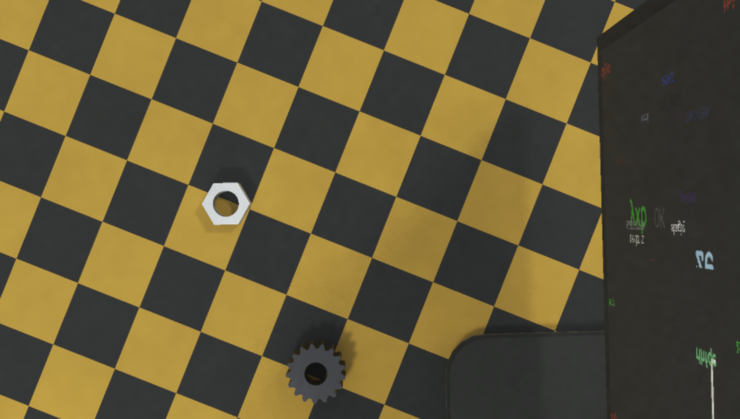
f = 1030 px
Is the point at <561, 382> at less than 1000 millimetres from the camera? Yes
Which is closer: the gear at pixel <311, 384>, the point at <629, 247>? The point at <629, 247>
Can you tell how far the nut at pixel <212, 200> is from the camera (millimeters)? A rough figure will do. 636 millimetres
